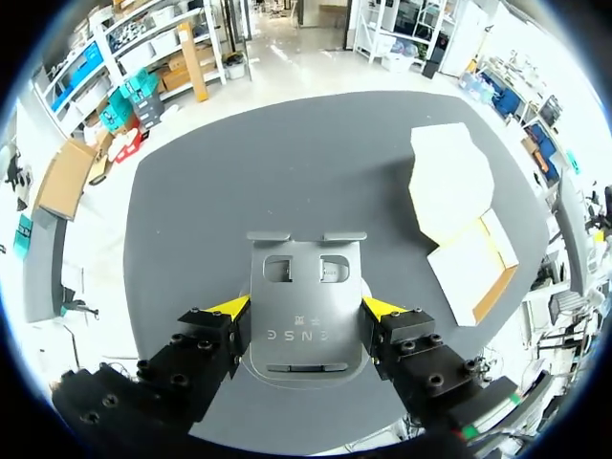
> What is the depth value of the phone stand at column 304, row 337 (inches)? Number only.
3.5
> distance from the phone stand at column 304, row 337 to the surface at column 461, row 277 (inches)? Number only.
12.7
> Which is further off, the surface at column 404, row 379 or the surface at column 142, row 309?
surface at column 142, row 309
